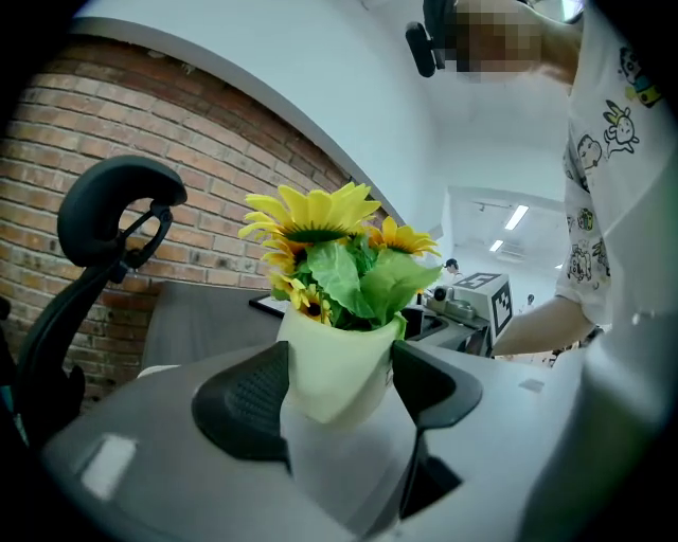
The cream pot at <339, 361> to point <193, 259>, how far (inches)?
about 22.5 in
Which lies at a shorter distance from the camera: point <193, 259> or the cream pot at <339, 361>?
the cream pot at <339, 361>
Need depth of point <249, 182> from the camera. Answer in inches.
about 18.6 in
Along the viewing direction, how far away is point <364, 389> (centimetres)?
about 8.2 cm
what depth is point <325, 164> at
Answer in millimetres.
about 681 mm
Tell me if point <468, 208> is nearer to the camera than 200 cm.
no
